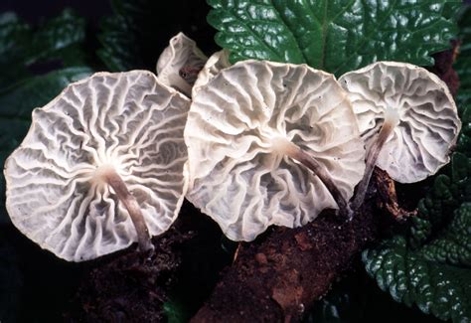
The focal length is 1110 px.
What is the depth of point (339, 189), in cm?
16.5
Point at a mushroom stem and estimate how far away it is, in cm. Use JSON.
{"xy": [374, 156], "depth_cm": 16.4}
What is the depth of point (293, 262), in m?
0.163
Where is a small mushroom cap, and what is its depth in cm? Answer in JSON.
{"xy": [92, 148], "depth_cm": 16.4}
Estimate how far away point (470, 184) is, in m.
0.169
